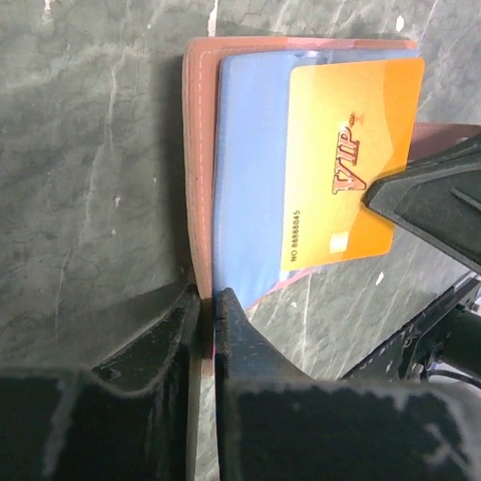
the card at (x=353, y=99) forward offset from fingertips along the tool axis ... 0.066 m
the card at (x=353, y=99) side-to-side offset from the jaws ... right by 0.053 m
